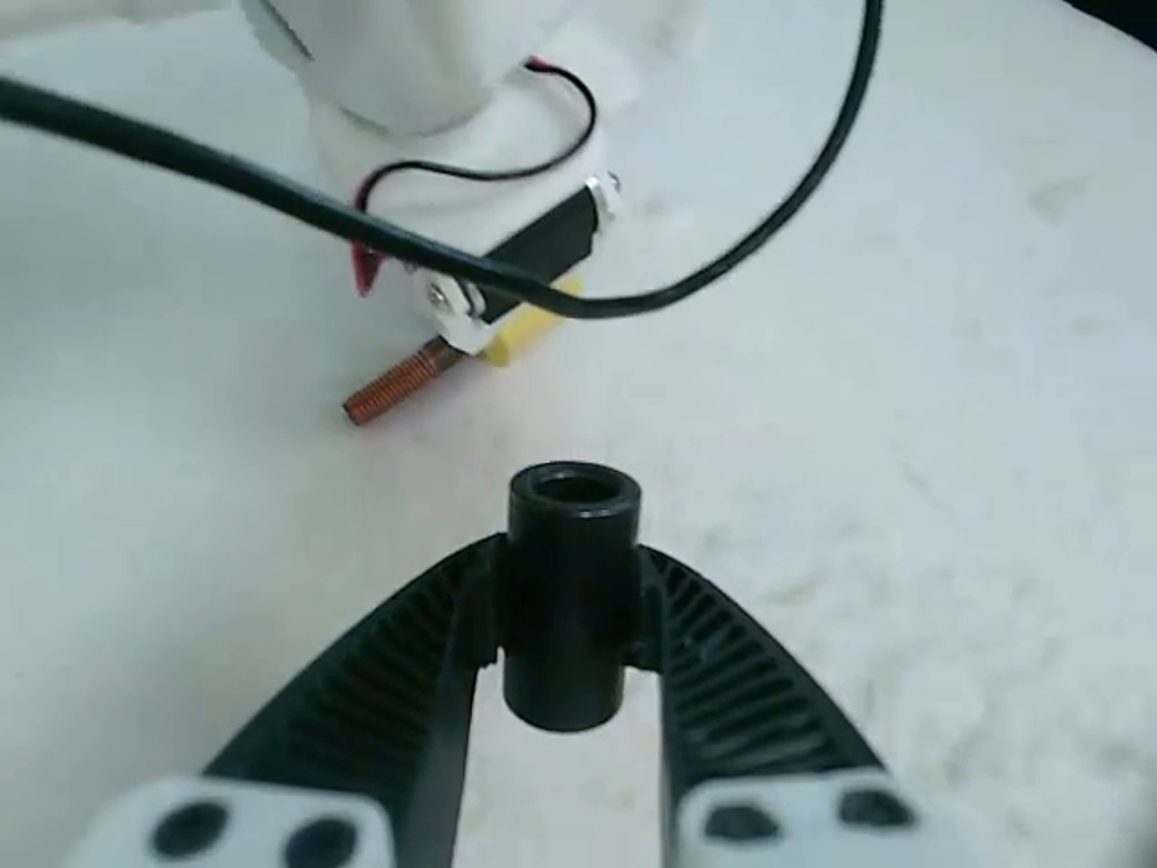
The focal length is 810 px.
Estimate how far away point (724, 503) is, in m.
0.239
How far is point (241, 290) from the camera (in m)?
0.262
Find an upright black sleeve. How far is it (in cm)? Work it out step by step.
Position in the image: (573, 599)
Edge pixels: (499, 596), (640, 596)
Span in the image = 640 - 499 = 141 px
True span ≈ 2.2 cm
Distance from the camera = focal length * true span / span in the image = 810 * 2.2 / 141 = 12.6 cm
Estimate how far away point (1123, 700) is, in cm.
22.3
